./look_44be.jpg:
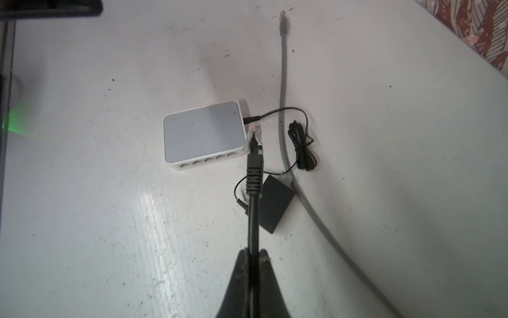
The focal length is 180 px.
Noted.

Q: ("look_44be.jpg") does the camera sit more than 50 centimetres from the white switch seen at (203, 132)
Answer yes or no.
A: no
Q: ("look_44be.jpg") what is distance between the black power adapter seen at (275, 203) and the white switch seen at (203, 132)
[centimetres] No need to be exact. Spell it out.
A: twelve centimetres
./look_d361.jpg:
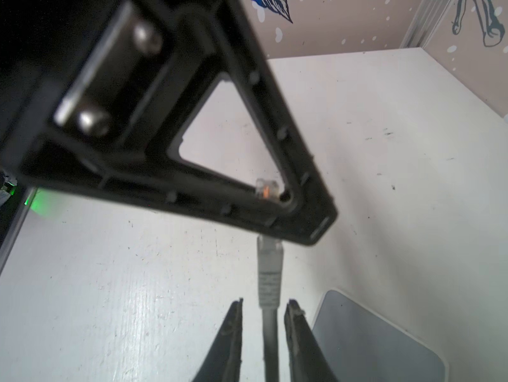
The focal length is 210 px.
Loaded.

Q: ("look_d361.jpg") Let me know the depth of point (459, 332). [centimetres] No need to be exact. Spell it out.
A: nineteen centimetres
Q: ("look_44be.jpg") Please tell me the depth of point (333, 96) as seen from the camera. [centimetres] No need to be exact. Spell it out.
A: twenty-six centimetres
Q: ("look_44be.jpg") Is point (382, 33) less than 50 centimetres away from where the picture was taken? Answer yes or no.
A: yes
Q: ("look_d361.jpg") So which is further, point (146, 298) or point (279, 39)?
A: point (279, 39)
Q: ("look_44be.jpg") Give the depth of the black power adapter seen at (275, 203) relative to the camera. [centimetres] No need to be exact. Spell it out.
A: nineteen centimetres
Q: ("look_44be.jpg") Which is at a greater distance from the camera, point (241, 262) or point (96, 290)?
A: point (96, 290)
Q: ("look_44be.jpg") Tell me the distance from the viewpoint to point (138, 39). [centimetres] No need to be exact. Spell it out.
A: thirty-two centimetres
